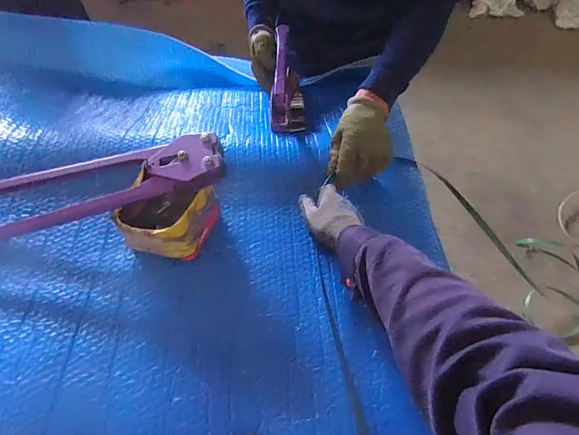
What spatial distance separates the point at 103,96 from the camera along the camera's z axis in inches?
39.50

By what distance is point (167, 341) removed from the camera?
1.675 feet

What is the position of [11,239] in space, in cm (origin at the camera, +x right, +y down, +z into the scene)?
(-46.0, 3.6, 61.4)

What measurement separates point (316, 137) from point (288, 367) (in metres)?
0.425

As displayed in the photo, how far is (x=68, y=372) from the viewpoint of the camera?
18.60 inches

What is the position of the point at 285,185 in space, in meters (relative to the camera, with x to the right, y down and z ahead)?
(-0.008, -0.059, 0.676)

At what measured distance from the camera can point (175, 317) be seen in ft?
1.749

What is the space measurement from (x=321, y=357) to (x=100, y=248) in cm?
39.2

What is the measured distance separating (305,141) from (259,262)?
26.6 cm

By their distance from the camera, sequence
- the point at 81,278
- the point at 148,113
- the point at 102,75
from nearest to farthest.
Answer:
the point at 81,278
the point at 148,113
the point at 102,75

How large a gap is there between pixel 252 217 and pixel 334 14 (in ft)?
1.730

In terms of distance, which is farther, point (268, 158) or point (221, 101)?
point (221, 101)

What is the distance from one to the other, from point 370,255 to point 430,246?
23.0 cm

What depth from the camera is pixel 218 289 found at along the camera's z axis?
56.5cm

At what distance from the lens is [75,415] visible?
443 millimetres

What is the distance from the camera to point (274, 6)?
86.3cm

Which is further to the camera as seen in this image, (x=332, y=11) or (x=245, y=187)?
(x=332, y=11)

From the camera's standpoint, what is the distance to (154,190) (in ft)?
1.842

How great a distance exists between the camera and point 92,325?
0.516 metres

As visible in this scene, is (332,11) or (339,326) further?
(332,11)

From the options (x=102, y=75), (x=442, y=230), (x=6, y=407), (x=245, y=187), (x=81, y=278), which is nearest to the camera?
(x=6, y=407)

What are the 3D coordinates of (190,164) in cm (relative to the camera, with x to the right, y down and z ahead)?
(-14.8, -8.0, 55.4)

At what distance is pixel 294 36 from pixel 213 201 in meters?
0.512
